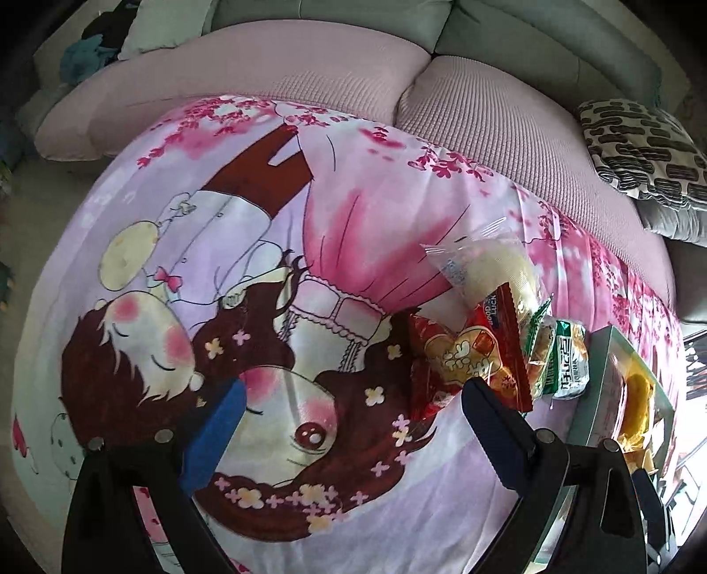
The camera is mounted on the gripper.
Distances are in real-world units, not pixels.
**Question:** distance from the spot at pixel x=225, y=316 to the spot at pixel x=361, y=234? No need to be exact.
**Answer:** Approx. 11 centimeters

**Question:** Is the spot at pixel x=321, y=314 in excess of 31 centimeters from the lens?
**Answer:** No

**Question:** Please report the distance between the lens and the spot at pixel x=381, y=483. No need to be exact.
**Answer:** Approx. 15 centimeters

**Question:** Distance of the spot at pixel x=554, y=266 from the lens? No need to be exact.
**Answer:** Approx. 22 centimeters

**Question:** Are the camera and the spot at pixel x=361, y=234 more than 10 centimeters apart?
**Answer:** Yes

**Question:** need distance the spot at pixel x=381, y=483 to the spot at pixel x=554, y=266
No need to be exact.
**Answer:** Approx. 25 centimeters

